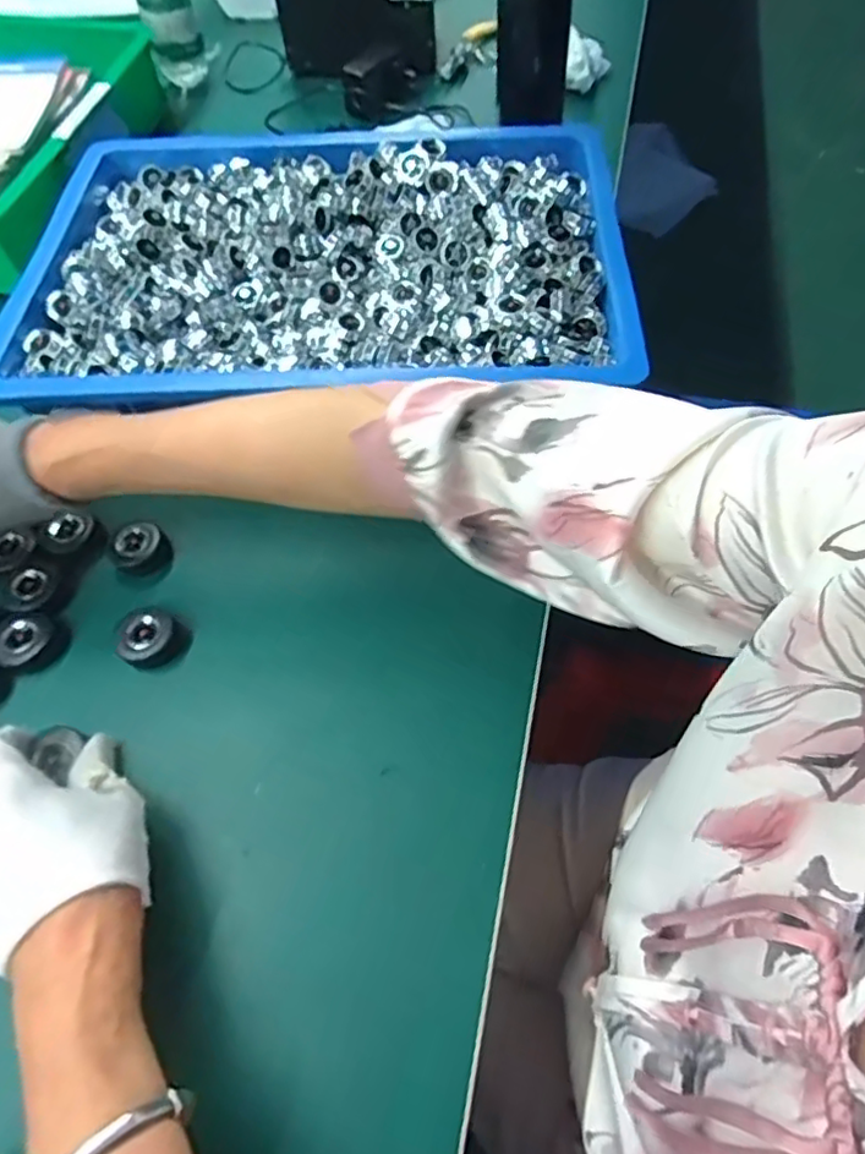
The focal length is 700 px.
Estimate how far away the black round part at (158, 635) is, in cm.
45.3
